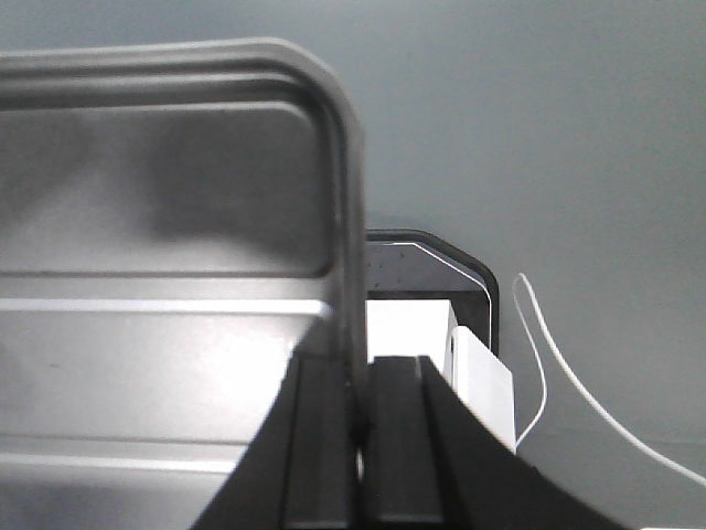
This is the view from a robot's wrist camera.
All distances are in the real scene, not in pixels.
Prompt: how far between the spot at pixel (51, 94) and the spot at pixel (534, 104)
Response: About 86.8 cm.

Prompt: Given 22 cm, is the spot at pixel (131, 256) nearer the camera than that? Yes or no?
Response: Yes.

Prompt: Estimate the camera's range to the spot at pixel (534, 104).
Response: About 88.3 cm.

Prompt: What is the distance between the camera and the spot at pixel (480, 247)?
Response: About 108.9 cm.

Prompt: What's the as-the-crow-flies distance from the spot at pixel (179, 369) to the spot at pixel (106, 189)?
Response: About 4.7 cm.

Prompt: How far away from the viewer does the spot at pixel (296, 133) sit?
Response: About 11.9 cm.

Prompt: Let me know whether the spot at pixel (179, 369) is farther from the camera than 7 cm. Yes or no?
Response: Yes.

